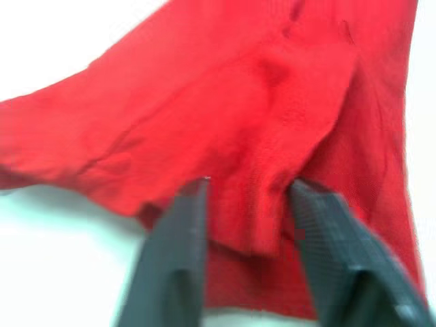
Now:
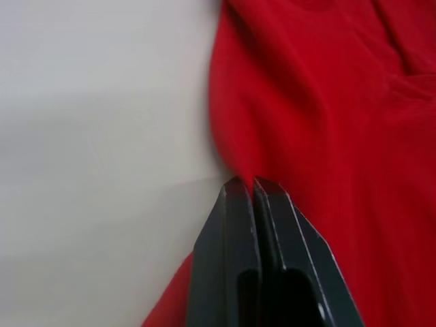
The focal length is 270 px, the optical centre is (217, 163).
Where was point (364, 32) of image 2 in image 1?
out of view
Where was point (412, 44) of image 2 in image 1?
out of view
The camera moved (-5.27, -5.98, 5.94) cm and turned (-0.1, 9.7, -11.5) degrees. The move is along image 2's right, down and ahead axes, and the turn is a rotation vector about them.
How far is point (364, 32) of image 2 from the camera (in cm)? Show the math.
Match in image 1: out of view, so can't triangulate
Depth by eye ≈ 16.0 cm
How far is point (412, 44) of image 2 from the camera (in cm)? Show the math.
Match in image 1: out of view, so can't triangulate
Depth by eye ≈ 16.0 cm
